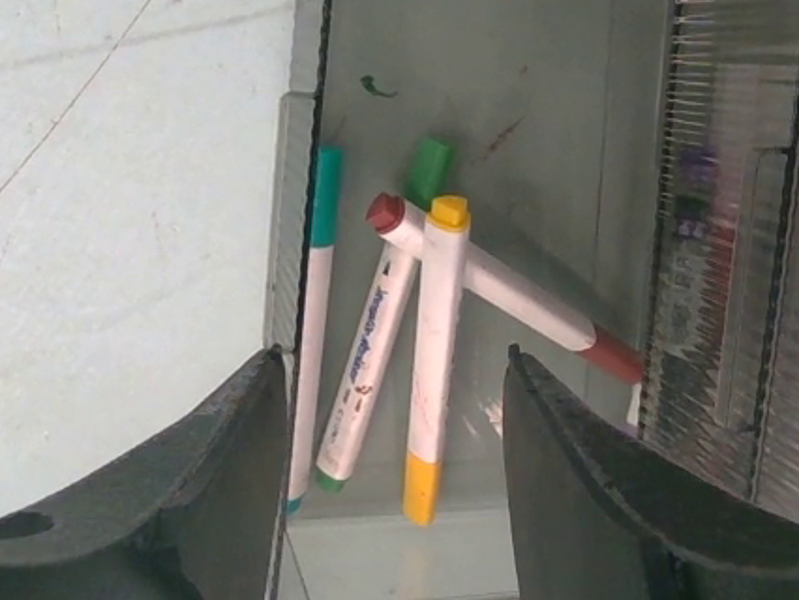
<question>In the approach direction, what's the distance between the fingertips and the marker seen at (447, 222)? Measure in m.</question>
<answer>That'd be 0.075 m.</answer>
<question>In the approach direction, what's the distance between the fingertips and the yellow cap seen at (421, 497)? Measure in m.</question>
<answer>That'd be 0.035 m.</answer>
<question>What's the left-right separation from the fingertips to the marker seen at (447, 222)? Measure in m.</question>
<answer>Around 0.014 m to the right.</answer>
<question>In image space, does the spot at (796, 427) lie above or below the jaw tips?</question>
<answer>In the camera image, the spot at (796, 427) is below the jaw tips.</answer>
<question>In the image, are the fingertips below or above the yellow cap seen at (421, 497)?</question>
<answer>The fingertips appear above the yellow cap seen at (421, 497) in the image.</answer>
